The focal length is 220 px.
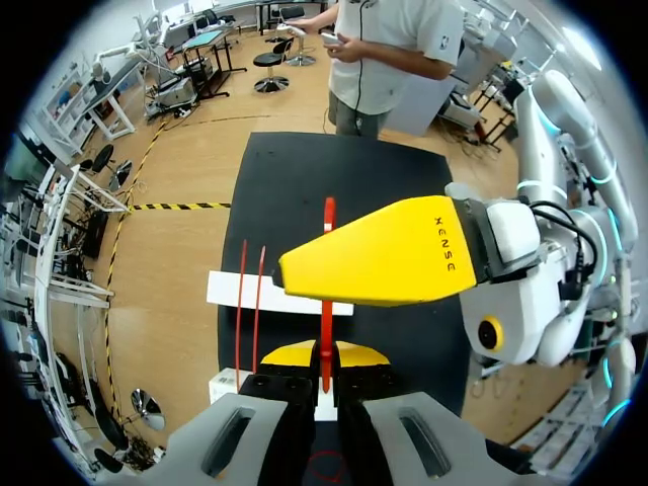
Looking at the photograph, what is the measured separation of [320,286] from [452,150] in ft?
7.587

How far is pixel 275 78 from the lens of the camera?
1.668 meters

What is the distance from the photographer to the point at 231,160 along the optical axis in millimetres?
1417

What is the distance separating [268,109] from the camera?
1.596 metres

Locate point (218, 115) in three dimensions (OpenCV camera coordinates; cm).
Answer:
(-104.5, -127.1, 153.5)

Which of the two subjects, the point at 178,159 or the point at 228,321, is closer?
the point at 228,321

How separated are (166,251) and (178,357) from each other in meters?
0.735

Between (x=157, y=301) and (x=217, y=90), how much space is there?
2155mm

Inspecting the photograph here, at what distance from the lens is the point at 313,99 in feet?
5.524

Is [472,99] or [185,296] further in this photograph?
[472,99]

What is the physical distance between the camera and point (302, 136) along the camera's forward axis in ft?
1.982

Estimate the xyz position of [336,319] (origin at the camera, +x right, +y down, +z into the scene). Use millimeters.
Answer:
(18, 160, 478)

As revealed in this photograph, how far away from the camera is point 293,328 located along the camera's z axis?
0.461 m

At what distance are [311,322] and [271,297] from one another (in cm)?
14.1

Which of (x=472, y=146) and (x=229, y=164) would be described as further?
(x=472, y=146)

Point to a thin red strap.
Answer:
[326,330]

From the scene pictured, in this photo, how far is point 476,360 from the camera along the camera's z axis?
92.5 centimetres

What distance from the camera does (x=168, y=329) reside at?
1.063 m
